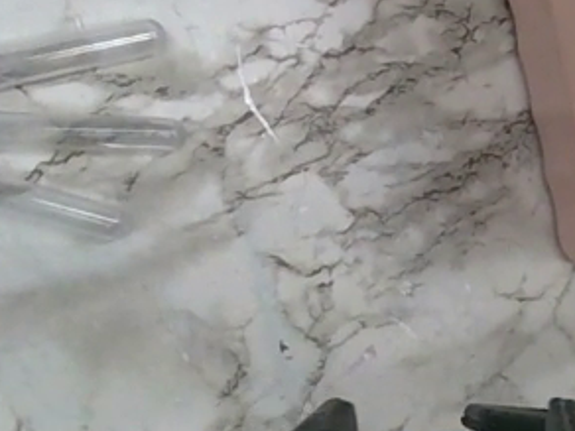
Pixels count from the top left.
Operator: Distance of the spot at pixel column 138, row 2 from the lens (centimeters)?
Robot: 34.2 centimeters
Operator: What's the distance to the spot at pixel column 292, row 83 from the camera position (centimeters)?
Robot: 36.2 centimeters
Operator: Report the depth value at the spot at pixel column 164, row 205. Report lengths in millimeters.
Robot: 339 millimeters
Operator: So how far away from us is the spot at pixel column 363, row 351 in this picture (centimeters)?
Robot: 36.5 centimeters
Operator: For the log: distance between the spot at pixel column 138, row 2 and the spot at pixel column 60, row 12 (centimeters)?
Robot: 2.8 centimeters
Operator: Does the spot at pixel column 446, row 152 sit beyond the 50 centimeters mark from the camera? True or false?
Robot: false
